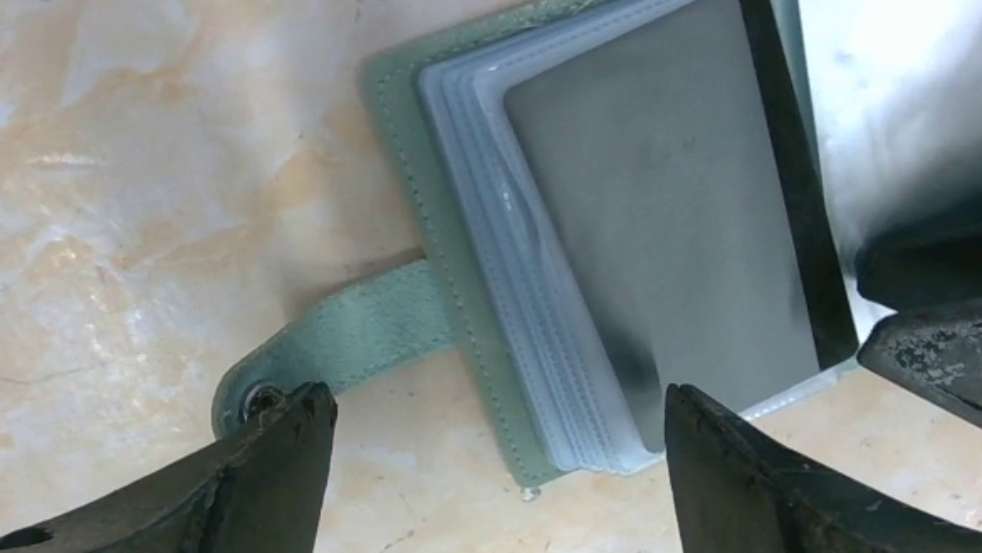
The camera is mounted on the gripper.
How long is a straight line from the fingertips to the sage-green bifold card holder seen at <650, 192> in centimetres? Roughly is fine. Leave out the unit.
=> 5
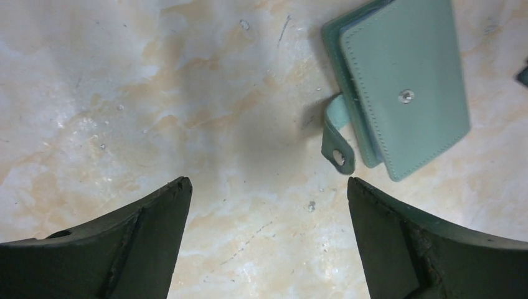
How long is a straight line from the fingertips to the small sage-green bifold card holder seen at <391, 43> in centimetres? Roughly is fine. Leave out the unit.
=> 10
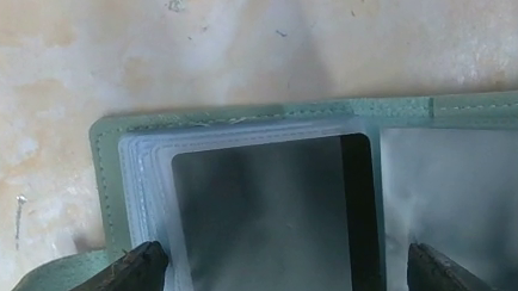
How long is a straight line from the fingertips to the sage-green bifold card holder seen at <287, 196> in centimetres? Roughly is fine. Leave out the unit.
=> 2
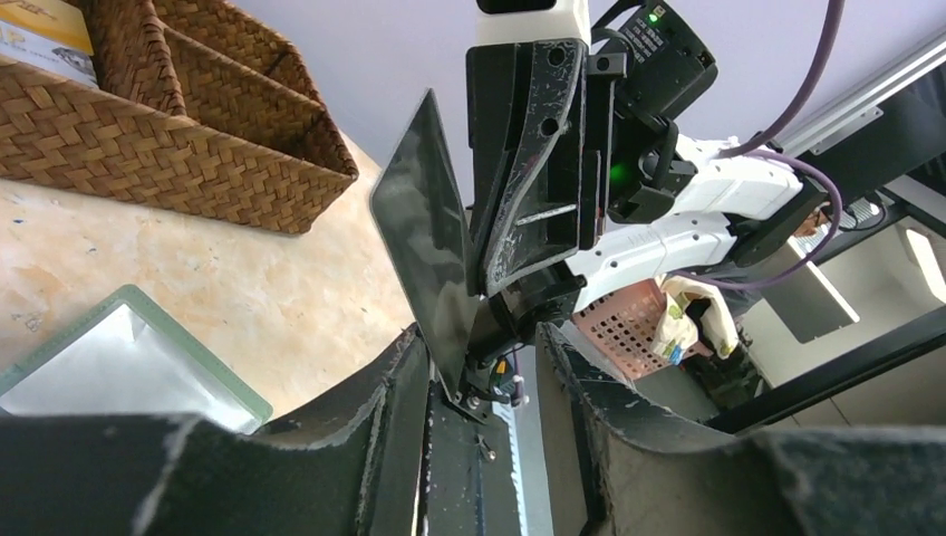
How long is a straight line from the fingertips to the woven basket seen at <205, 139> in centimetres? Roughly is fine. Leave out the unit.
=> 25
